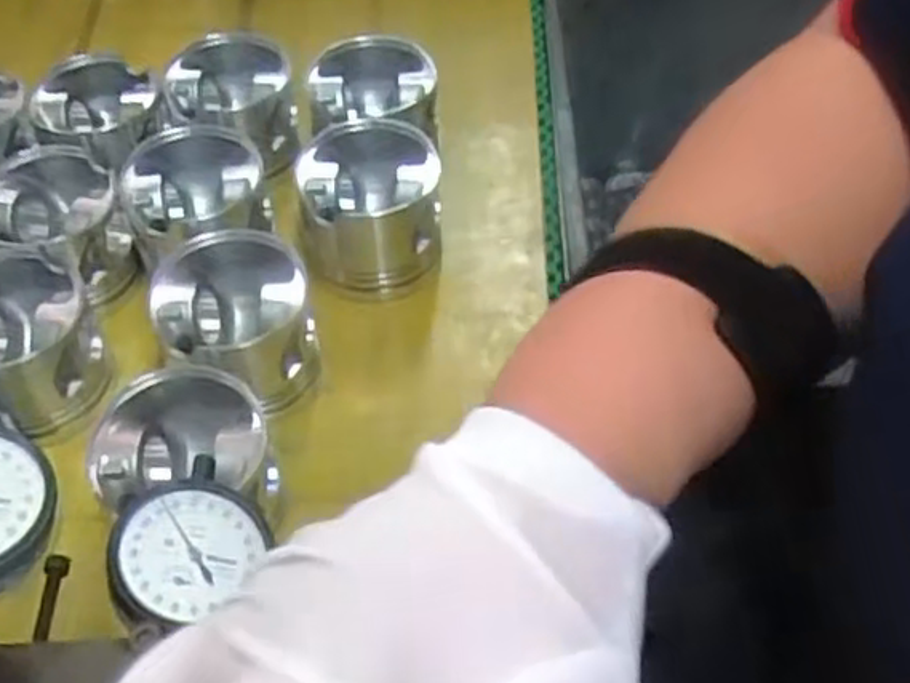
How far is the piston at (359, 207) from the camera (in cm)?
63.1
